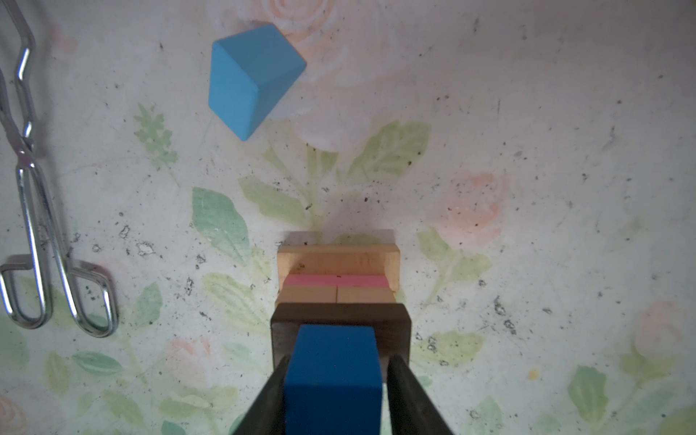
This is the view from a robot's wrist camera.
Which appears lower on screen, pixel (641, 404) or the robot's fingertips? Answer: Pixel (641, 404)
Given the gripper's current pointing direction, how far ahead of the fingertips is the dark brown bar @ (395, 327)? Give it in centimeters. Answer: 1.2
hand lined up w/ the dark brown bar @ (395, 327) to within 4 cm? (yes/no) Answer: Yes
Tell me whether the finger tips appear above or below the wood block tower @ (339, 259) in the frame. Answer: Below
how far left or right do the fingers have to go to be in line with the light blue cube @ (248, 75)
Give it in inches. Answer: left 1.6
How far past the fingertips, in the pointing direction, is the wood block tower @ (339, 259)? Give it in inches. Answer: 2.5
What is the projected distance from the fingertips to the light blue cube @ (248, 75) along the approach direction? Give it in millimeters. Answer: 72
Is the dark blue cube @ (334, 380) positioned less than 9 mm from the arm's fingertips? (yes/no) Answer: No
